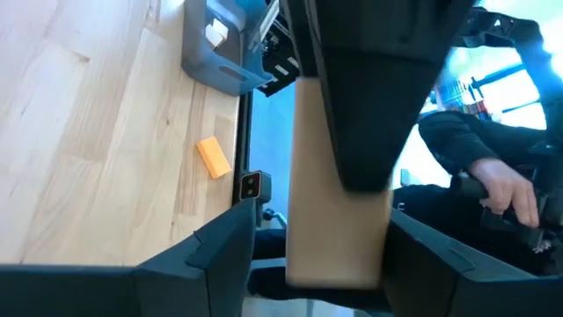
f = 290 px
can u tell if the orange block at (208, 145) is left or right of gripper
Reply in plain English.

From the hand's current position, the orange block at (208, 145) is to the left.

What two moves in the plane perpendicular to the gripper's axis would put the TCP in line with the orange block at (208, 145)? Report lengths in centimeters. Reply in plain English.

To line the gripper up with the orange block at (208, 145) in its own frame, it should move 13.2 cm left and 7.4 cm down.

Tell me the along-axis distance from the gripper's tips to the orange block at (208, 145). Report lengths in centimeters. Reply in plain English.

The approach-axis offset between the TCP and the orange block at (208, 145) is 33.4 cm.

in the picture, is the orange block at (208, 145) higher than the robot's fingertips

Yes.

